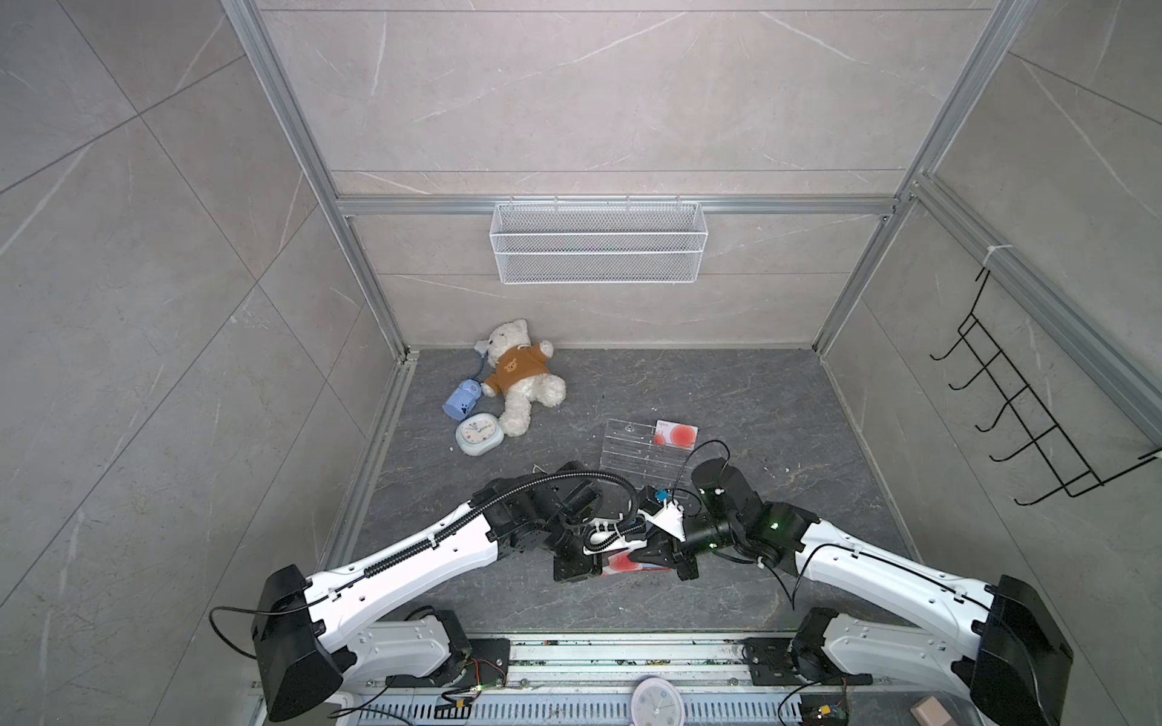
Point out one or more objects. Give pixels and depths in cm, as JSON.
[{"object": "pink white credit card", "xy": [666, 433], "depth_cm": 94.4}, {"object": "clear acrylic card stand", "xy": [629, 444], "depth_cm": 96.9}, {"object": "white wire mesh basket", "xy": [551, 248], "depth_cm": 90.1}, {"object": "aluminium base rail", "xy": [543, 680], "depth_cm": 74.3}, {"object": "pink block", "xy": [929, 711], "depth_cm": 69.0}, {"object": "white teddy bear orange shirt", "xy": [518, 376], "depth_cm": 106.7}]
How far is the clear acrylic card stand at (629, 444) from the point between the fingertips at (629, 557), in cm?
29.8
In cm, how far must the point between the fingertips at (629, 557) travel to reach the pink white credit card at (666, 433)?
30.7
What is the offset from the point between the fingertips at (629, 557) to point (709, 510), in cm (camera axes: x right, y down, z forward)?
11.0, -9.6, -7.3
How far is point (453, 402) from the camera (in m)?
1.05
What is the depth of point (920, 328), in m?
0.92
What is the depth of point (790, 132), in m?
0.84
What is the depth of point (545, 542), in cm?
58.5
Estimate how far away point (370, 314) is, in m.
1.13
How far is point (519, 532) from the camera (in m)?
0.51
